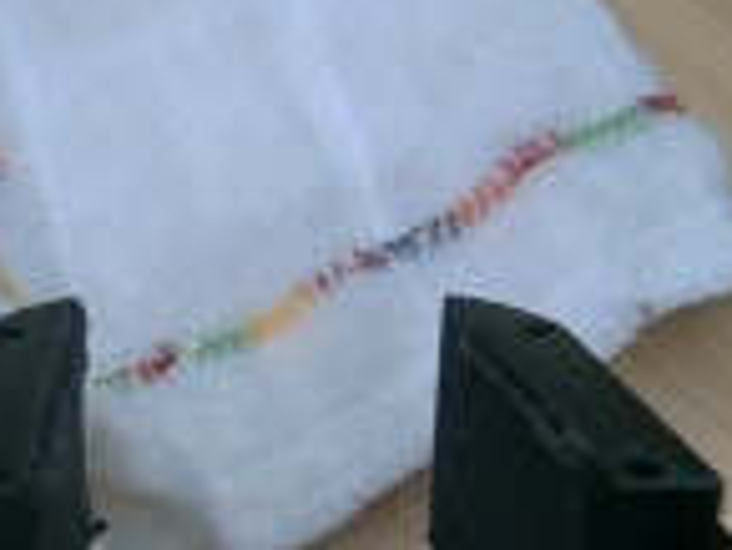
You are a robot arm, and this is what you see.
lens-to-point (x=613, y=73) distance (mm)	178
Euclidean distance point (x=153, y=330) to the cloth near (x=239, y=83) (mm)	43
